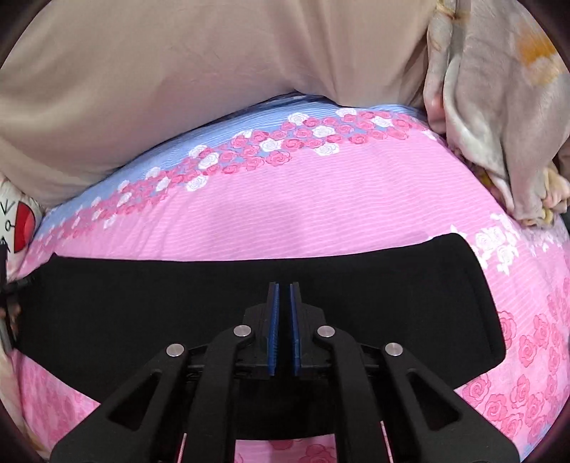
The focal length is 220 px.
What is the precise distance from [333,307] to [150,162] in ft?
1.416

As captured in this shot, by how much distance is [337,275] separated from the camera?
15.2cm

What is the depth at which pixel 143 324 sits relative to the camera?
0.140m

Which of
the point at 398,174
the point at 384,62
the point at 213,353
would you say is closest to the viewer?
the point at 213,353

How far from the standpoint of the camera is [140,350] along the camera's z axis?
12.4 centimetres

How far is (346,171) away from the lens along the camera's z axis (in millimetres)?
254

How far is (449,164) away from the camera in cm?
23.6

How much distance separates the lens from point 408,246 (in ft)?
0.540

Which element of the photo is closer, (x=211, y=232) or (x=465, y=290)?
(x=465, y=290)

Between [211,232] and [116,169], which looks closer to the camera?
[211,232]

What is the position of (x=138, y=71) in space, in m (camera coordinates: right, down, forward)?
(-0.228, -0.250, 0.213)

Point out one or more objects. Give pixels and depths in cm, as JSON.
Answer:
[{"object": "bed", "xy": [321, 214], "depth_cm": 21.4}]

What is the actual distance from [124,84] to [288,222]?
34.6cm

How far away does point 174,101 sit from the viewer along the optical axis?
0.292m

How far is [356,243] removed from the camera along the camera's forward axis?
0.184 metres

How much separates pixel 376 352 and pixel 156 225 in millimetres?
275

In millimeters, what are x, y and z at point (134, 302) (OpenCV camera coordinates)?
(-135, 64, 155)

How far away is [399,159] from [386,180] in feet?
0.181
